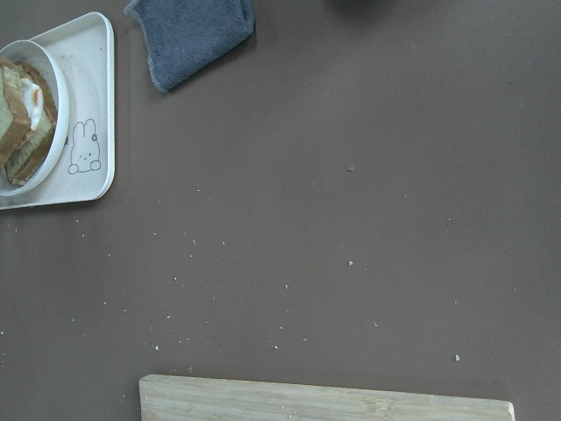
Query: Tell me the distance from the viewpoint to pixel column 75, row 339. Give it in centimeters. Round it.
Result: 48 cm
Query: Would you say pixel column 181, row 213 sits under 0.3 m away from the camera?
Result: no
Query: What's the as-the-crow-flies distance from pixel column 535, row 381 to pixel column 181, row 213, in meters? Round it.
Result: 0.33 m
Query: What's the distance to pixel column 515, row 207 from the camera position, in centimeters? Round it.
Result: 27 cm
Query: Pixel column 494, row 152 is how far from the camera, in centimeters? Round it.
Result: 28 cm
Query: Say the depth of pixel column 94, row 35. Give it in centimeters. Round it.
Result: 49 cm
